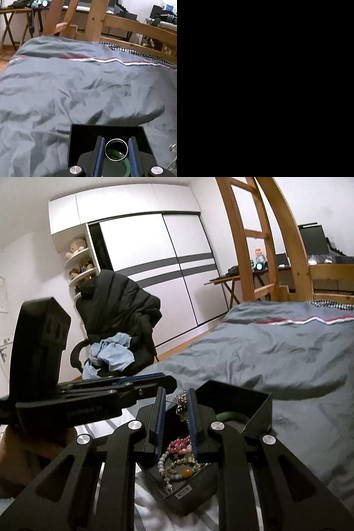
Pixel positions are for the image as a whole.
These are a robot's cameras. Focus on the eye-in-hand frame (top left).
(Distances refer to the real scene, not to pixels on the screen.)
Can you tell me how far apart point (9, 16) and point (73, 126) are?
226.0 cm

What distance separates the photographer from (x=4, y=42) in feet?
7.008

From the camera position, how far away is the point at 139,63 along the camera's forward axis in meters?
0.573

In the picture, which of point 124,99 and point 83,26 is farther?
point 83,26

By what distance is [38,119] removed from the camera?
0.277 metres

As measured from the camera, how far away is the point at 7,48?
2.175m

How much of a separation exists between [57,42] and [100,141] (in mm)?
533

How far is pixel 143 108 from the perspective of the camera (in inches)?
13.16

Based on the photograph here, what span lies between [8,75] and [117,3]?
6.118ft

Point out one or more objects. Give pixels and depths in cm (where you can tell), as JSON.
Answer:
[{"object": "silver ring", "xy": [116, 150]}, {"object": "grey bed cover", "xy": [46, 95], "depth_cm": 33.7}, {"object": "open black box", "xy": [75, 137], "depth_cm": 22.1}]

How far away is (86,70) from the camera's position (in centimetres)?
46.8

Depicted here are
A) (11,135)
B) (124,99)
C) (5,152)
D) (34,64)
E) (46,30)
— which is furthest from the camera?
(46,30)

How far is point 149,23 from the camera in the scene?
4.854ft

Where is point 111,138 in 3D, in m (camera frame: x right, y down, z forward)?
(0.036, 0.081, 0.233)

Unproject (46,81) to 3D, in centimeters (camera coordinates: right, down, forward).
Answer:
(-11.1, -2.0, 38.7)

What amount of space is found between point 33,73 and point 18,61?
0.121 meters

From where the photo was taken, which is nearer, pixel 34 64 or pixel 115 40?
pixel 34 64

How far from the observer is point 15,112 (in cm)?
27.5
